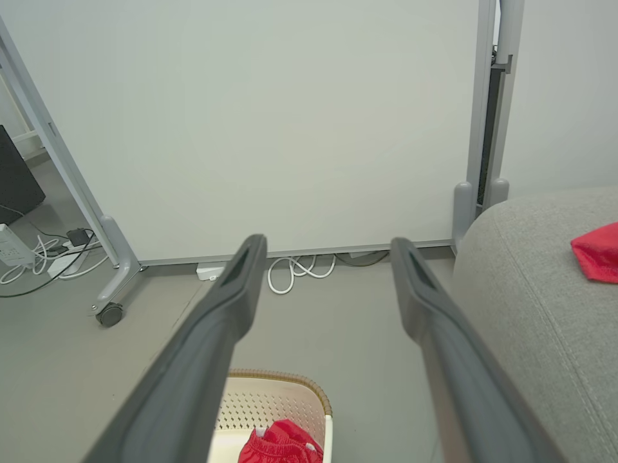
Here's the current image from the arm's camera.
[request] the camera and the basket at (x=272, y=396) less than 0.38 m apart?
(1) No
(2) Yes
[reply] (1)
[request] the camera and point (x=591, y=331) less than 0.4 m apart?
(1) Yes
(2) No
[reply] (1)
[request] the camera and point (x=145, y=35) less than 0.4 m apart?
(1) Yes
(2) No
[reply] (2)
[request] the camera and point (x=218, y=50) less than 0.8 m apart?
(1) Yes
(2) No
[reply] (1)
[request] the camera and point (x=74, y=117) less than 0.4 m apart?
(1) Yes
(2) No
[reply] (2)
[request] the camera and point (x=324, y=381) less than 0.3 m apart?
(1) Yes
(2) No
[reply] (2)
